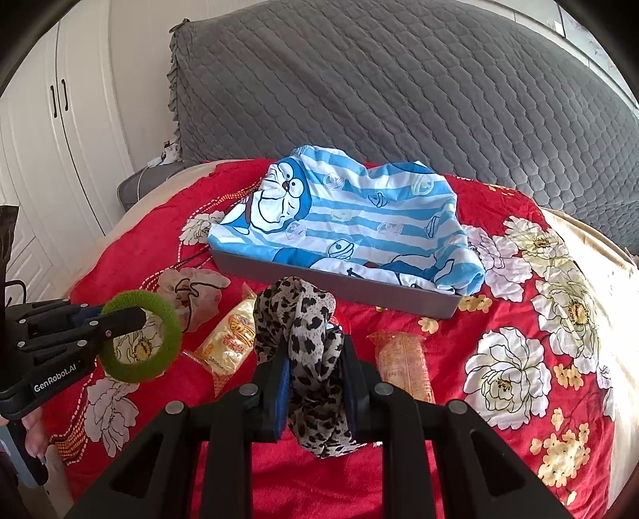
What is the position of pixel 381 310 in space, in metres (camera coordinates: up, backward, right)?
(-0.033, -0.249, 0.066)

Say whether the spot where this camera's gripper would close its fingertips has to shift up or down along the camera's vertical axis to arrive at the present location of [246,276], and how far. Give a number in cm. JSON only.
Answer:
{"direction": "up", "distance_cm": 4.0}

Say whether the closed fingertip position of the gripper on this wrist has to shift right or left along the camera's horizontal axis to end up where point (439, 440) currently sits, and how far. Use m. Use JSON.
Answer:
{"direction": "right", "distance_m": 0.038}

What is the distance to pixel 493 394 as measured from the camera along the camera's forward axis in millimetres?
156

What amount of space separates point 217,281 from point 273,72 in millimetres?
614

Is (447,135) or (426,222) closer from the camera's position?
(426,222)

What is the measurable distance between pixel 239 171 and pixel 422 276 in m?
0.475

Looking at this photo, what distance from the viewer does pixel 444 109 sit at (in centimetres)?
43.8

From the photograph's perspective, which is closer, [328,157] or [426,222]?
[426,222]

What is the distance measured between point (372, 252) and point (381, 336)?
0.131 meters

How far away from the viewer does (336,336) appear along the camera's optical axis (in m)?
0.101

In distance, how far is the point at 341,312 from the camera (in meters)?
0.247

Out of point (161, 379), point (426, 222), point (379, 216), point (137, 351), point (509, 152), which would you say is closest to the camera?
point (161, 379)

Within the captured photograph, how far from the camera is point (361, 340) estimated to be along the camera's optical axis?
22.2 centimetres

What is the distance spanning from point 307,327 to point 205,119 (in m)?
0.822

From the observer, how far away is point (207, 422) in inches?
2.50

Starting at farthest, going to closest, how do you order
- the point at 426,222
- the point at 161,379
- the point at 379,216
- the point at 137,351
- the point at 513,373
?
the point at 379,216, the point at 426,222, the point at 137,351, the point at 161,379, the point at 513,373

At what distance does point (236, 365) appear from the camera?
195 mm

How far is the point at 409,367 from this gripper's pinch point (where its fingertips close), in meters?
0.089

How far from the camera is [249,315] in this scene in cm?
23.1

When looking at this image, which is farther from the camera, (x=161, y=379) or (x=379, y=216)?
(x=379, y=216)

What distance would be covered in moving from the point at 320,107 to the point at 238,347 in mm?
610

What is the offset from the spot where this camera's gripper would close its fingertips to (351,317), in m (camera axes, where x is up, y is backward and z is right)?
(-0.002, -0.114, 0.033)

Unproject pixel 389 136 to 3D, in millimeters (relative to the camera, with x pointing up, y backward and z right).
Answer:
(360, -526, 182)

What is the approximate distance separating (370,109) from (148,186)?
87.9 cm

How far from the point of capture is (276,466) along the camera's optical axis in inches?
5.80

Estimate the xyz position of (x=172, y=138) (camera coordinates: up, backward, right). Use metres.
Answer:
(0.749, -0.980, -0.776)
